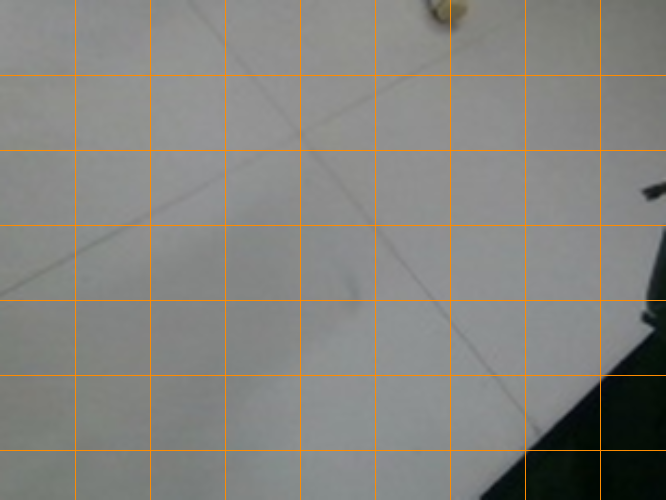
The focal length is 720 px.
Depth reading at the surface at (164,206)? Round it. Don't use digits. seven inches
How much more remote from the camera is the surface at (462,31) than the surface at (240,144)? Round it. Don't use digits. two inches
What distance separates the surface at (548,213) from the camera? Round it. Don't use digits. nine inches
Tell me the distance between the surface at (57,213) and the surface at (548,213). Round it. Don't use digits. six inches
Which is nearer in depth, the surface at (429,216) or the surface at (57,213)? the surface at (57,213)
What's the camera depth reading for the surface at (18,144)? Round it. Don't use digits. seven inches
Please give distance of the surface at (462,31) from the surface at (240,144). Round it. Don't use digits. four inches
